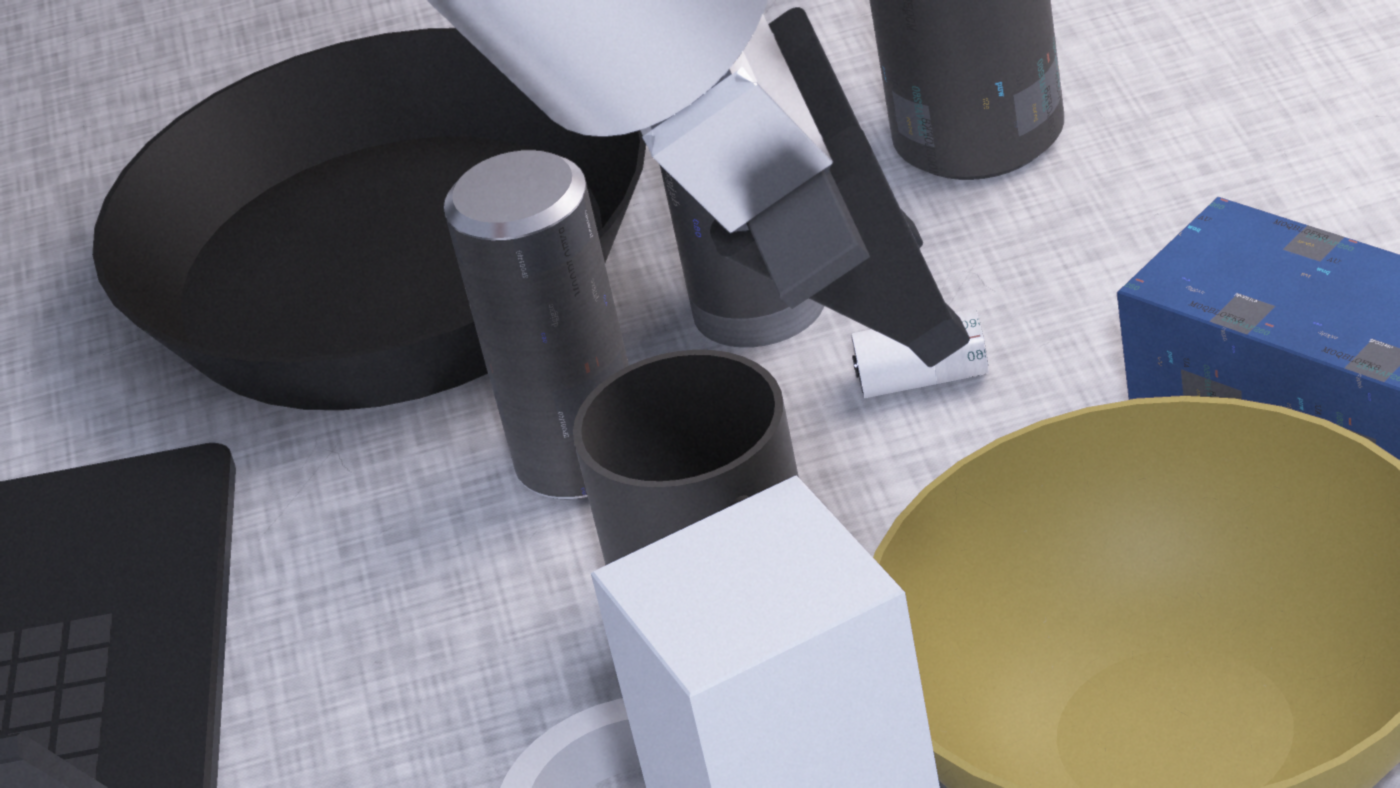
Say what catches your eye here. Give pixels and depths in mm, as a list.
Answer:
- can [536,305]: 1171 mm
- pan [331,219]: 1408 mm

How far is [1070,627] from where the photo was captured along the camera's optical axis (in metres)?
1.118

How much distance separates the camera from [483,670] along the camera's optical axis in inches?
45.99

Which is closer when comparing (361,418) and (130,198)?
(361,418)

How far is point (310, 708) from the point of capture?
1.168 meters

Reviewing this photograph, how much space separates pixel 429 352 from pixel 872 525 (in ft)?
0.653

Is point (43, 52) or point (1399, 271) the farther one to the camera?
point (43, 52)

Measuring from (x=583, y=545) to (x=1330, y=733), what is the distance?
30.1 cm

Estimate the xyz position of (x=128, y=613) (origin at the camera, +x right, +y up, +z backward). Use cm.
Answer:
(-21.7, -8.3, -120.9)

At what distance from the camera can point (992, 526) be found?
1.116 m

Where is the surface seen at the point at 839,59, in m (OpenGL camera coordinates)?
(0.063, 0.152, -1.445)

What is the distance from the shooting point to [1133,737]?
1080 millimetres

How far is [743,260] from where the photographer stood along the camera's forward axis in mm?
675

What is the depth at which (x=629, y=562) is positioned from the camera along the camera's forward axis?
89.7cm

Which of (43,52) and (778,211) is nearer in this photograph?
(778,211)

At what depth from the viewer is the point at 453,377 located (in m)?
1.295

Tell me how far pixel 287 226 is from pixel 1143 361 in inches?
16.67

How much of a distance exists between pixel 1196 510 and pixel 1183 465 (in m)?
0.017
